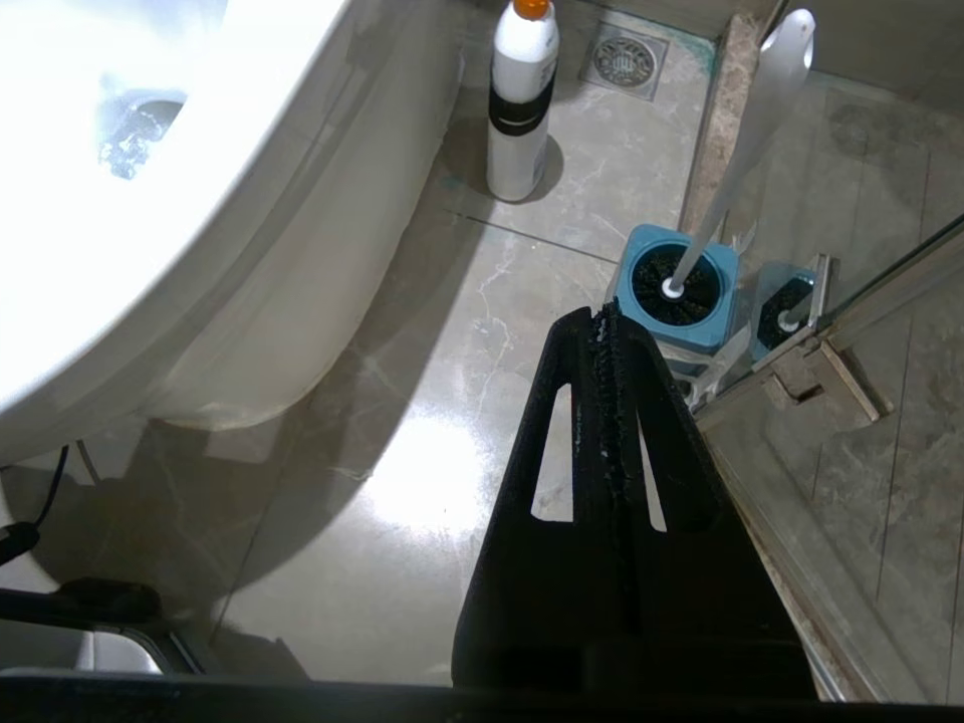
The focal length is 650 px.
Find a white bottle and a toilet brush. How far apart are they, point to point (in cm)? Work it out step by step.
White bottle: pixel (524, 61), depth ≈ 55.9 cm
Toilet brush: pixel (676, 282), depth ≈ 56.6 cm
Gap across the image ≈ 23.0 cm
Depth gap = 56.6 − 55.9 = 0.7 cm
Straight-line distance = √(gap across the image² + depth gap²) = √(23.0² + 0.7²) = 23.0 cm
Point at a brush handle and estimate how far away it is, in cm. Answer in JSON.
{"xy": [787, 46], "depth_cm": 32.6}
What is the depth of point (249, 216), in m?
0.338
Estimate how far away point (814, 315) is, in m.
0.388
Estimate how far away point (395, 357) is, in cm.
69.9
